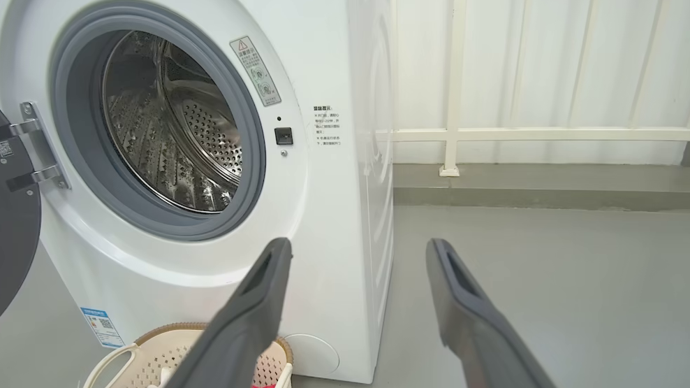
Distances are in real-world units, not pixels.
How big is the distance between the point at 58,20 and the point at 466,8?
1.054 meters

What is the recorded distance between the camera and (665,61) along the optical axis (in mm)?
1011

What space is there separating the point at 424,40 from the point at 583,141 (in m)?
0.699

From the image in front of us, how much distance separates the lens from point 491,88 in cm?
115.5

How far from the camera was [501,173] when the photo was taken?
1.240 metres

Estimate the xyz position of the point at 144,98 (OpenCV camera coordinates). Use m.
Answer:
(-0.421, -0.200, 0.710)

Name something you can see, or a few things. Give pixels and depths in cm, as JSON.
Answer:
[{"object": "low step", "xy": [565, 186], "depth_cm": 111.0}, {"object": "white washing machine", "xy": [333, 31], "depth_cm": 35.1}, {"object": "white railing", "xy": [529, 134], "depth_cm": 112.6}]

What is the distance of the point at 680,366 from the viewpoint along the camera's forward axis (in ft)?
1.888

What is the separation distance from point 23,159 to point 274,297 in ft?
2.009

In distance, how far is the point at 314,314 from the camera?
1.739 feet

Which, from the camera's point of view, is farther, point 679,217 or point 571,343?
point 679,217

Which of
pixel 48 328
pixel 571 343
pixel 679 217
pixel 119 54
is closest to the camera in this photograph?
pixel 119 54

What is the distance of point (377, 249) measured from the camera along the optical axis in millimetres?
589

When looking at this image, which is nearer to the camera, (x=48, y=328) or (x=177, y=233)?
(x=177, y=233)

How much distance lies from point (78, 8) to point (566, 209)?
4.253 ft

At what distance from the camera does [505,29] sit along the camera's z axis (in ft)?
3.506

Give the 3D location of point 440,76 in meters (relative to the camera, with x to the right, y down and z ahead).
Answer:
(0.319, -0.393, 1.135)
